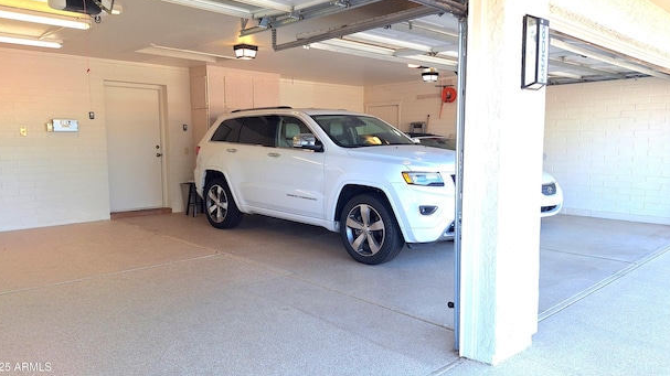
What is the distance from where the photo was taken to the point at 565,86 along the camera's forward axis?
857cm

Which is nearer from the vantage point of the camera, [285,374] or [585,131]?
[285,374]

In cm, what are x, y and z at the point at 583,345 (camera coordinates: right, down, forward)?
(169, 108, 322)

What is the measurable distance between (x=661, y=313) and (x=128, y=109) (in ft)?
27.6

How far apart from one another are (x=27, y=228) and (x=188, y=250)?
3.29 m

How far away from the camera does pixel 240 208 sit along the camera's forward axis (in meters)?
6.82

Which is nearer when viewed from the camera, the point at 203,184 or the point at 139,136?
the point at 203,184

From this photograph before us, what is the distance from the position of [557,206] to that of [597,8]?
3845mm

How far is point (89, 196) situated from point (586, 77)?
8.71m

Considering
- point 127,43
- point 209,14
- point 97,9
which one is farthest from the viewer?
point 127,43

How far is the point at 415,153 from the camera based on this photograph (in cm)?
520

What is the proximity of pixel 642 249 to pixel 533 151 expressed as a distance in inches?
155

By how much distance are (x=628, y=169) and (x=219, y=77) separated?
732 centimetres

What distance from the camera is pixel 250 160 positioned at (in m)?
6.54

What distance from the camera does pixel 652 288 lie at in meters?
4.40

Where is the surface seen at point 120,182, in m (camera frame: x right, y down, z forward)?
(-3.90, -0.10, 8.64)

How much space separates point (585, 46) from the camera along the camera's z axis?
5042mm

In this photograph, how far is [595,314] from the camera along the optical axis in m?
3.78

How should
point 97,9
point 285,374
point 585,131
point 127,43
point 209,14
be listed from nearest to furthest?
point 285,374 < point 97,9 < point 209,14 < point 127,43 < point 585,131

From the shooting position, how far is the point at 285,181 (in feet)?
19.8

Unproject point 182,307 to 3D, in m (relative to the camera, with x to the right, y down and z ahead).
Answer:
(-1.28, 1.00, 3.98)

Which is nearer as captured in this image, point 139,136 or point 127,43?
point 127,43

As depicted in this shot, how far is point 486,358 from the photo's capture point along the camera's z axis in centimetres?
298
